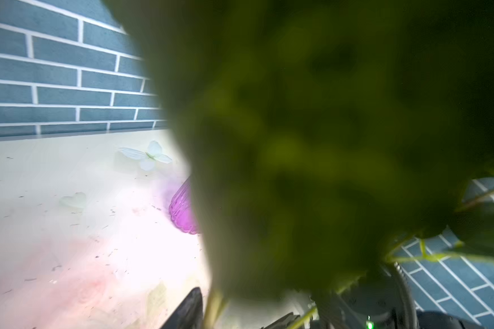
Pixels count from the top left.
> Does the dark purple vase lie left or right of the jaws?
left
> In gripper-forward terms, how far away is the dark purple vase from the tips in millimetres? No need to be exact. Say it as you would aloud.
two hundred sixty-five millimetres
